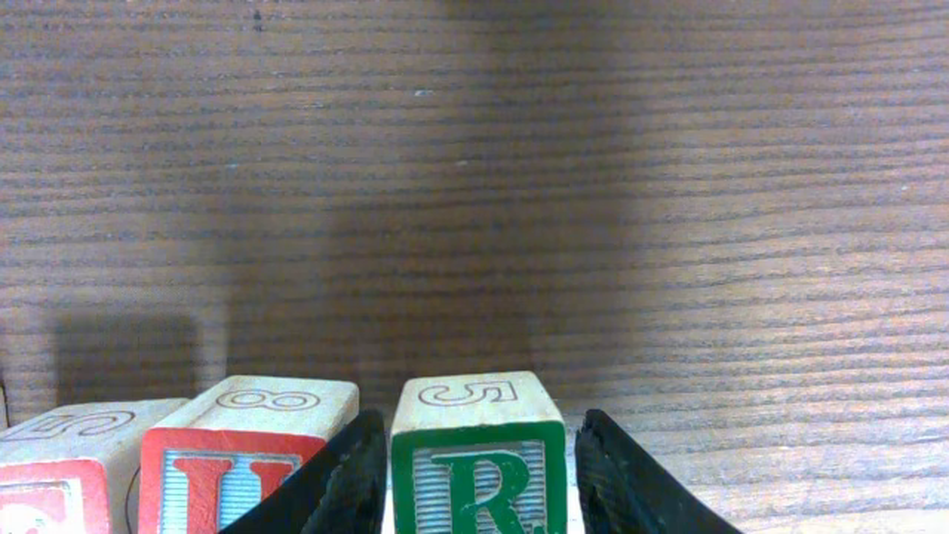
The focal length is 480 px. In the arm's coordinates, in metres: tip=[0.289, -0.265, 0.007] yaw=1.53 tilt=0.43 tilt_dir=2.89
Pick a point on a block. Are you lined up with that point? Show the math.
Block: pixel (479, 435)
Going straight down, the gripper lands at: (473, 437)
Gap right in the image: about 0.000 m
Gap up in the image: about 0.006 m
Image right, in the arm's axes = (cos(yaw), sin(yaw)) = (cos(1.53), sin(1.53)) = (0.041, 0.999)
Image up, in the arm's axes = (-sin(yaw), cos(yaw)) = (-0.999, 0.041)
Move = gap right * image right + gap up * image up = 0.000 * (0.041, 0.999) + 0.006 * (-0.999, 0.041) = (-0.006, 0.000) m
Target = tip + move = (0.289, -0.265) + (-0.006, 0.000) = (0.283, -0.265) m
Length of the move = sqrt((-0.006)^2 + 0.000^2) = 0.006 m
Lined up (within 0.02 m)? 0.006 < 0.02, so yes
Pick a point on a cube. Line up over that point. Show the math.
Cube: pixel (70, 451)
Going straight down, the gripper lands at: (473, 437)
Gap right in the image: about -0.068 m
Gap up in the image: about 0.002 m
Image right, in the arm's axes = (cos(yaw), sin(yaw)) = (cos(1.53), sin(1.53)) = (0.041, 0.999)
Image up, in the arm's axes = (-sin(yaw), cos(yaw)) = (-0.999, 0.041)
Move = gap right * image right + gap up * image up = -0.068 * (0.041, 0.999) + 0.002 * (-0.999, 0.041) = (-0.005, -0.068) m
Target = tip + move = (0.289, -0.265) + (-0.005, -0.068) = (0.284, -0.333) m
Length of the move = sqrt((-0.005)^2 + (-0.068)^2) = 0.068 m
Lined up already (within 0.02 m)? 0.068 >= 0.02, so no
